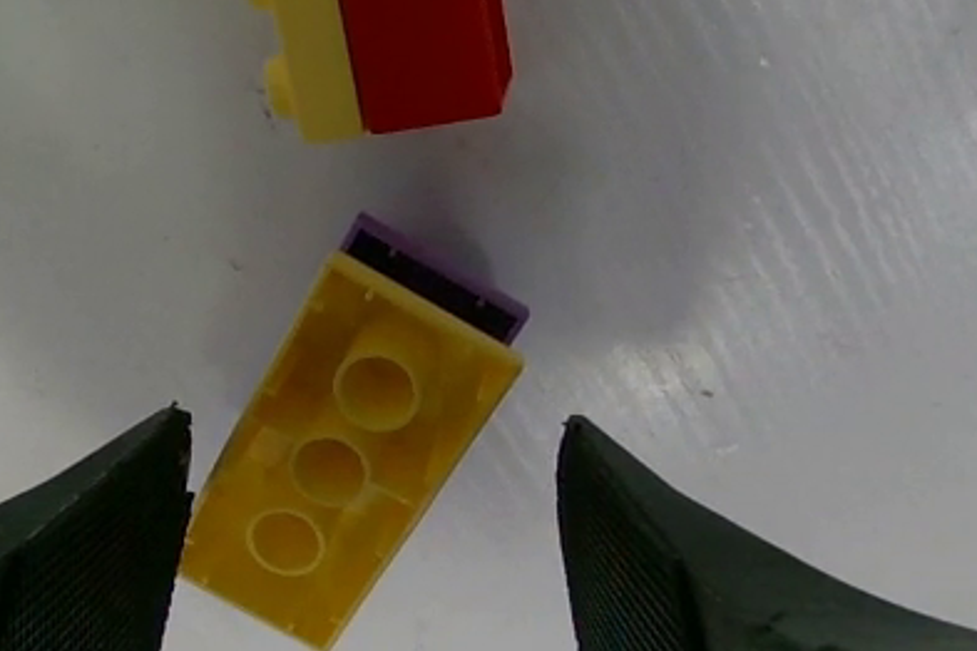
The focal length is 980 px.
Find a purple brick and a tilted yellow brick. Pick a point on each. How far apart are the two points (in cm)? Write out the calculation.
Purple brick: pixel (441, 277), depth ≈ 15.0 cm
Tilted yellow brick: pixel (351, 450), depth ≈ 14.6 cm
Offset across the image ≈ 2.9 cm
Depth offset = 15.0 − 14.6 = 0.4 cm
Distance = √(offset across the image² + depth offset²) = √(2.9² + 0.4²) = 2.9 cm
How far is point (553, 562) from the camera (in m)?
0.197
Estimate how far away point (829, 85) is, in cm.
15.5
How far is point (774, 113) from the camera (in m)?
0.158
